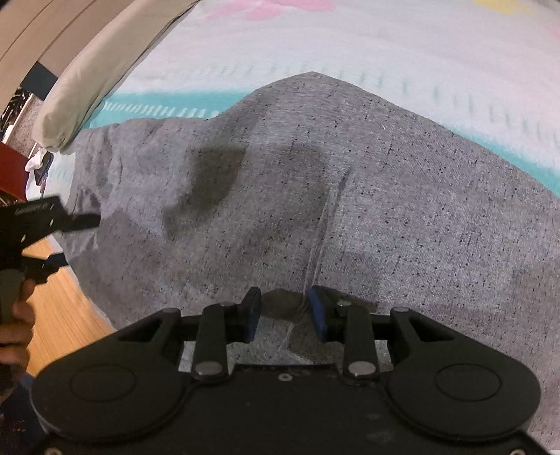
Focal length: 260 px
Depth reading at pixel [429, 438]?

Approximately 3.3 centimeters

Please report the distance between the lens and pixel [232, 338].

Approximately 9.6 centimeters

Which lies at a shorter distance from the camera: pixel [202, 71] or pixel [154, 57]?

Pixel [202, 71]

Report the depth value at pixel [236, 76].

Approximately 28.1 centimeters

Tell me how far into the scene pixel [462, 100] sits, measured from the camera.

Approximately 19.2 centimeters

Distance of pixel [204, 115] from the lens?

Approximately 27.6 centimeters

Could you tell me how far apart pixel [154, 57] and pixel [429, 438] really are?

Approximately 61.6 centimeters

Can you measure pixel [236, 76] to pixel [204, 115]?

Approximately 6.9 centimeters

